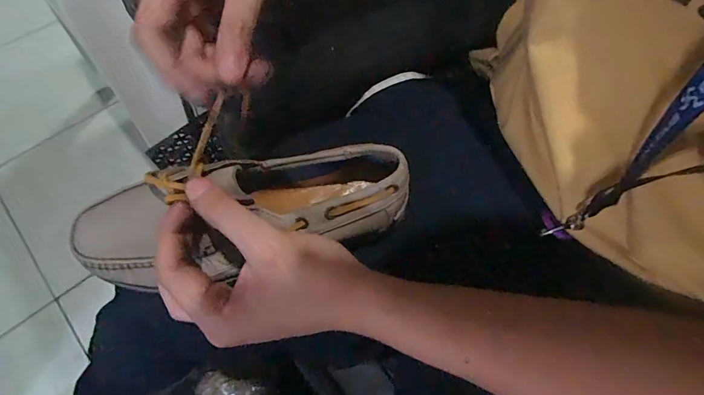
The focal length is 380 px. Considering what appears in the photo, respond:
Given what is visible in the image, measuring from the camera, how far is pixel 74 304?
2.503 ft

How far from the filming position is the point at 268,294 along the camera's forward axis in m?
0.23

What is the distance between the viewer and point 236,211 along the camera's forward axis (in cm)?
22.5

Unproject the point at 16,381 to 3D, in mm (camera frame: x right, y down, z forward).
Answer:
(-608, 334, 690)

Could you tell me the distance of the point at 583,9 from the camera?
0.23 meters

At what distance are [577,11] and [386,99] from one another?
0.704 ft

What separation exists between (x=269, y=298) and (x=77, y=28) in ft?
1.60

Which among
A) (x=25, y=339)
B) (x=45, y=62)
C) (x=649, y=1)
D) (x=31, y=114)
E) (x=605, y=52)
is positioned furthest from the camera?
(x=45, y=62)

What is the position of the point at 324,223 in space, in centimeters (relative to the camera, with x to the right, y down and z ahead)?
(-2.0, 1.9, 28.1)

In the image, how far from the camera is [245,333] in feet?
0.75

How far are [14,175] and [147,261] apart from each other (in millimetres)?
915

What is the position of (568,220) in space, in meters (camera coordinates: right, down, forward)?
(0.165, 0.018, 0.291)

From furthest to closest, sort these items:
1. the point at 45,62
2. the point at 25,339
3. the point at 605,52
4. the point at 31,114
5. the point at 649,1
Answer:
the point at 45,62 > the point at 31,114 > the point at 25,339 > the point at 605,52 > the point at 649,1

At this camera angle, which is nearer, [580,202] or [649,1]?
[649,1]

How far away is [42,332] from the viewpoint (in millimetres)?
737

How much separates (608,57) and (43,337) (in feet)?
3.17

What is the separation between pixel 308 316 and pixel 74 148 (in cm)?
100.8

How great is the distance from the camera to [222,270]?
11.21 inches

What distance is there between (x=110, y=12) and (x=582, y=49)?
21.58 inches

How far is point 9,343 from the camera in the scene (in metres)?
0.73

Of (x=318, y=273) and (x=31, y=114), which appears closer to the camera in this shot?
(x=318, y=273)

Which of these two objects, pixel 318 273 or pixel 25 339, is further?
pixel 25 339

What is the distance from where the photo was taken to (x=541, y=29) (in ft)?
0.82
